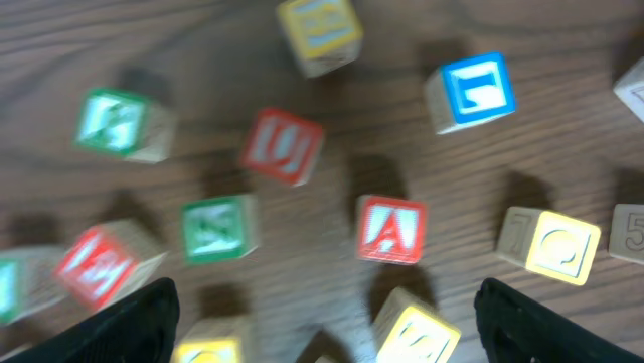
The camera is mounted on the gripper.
viewer distance to the spot at pixel column 393, row 240 - 16 cm
the spot at pixel column 108, row 317 distance from lens - 7 cm
d(the spot at pixel column 296, row 205, the spot at pixel column 393, row 240) - 6 cm
true distance the spot at pixel column 302, row 95 to the spot at pixel column 199, row 278 - 12 cm
the spot at pixel column 296, row 205 depth - 19 cm
